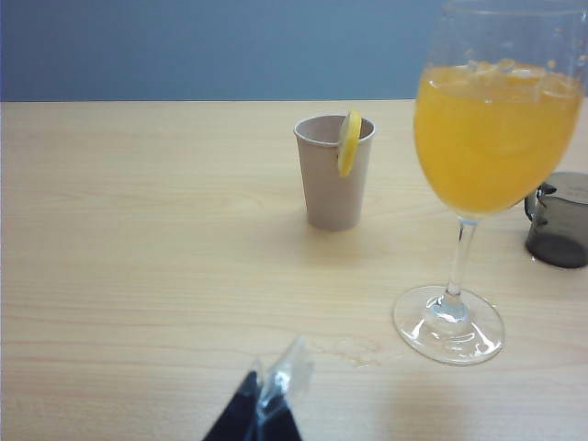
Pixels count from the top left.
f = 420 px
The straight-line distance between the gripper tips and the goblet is 6.1 inches.
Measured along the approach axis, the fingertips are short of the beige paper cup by 10.4 inches.
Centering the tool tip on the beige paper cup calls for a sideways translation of 1.3 inches right.
